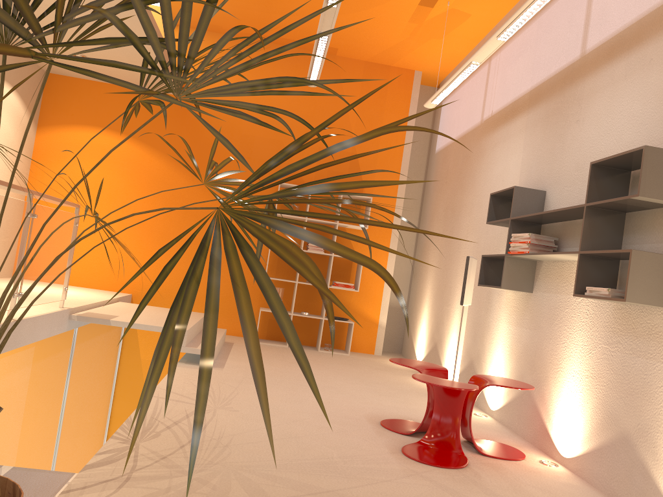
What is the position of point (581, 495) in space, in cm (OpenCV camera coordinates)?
(134, 133, 308)

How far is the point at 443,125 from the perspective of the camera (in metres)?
7.56

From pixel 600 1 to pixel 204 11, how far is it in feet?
11.5

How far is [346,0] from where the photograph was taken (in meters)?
6.05

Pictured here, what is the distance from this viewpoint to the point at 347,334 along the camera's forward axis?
746 centimetres

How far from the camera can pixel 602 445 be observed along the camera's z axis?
325cm

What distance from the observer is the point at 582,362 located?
3566mm

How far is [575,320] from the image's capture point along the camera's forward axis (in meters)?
3.72

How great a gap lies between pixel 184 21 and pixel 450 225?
17.6 feet

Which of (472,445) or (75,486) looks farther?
(472,445)

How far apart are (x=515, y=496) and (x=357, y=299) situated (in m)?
4.72

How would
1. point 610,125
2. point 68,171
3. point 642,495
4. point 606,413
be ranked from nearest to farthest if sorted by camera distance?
point 642,495 → point 606,413 → point 610,125 → point 68,171

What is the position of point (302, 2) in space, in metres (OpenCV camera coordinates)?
(-0.31, -2.68, 6.26)

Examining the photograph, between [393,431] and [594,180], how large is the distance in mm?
2020

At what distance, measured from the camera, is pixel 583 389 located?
3.51m

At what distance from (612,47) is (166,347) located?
12.2ft

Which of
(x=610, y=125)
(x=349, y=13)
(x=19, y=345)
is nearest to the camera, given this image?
(x=610, y=125)

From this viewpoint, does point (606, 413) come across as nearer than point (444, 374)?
Yes

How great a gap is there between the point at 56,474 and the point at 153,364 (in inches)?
110

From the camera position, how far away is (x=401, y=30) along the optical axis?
6590mm

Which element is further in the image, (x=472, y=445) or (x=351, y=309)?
(x=351, y=309)

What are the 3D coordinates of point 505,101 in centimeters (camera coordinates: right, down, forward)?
(167, -140, 550)

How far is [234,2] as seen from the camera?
6.51 meters
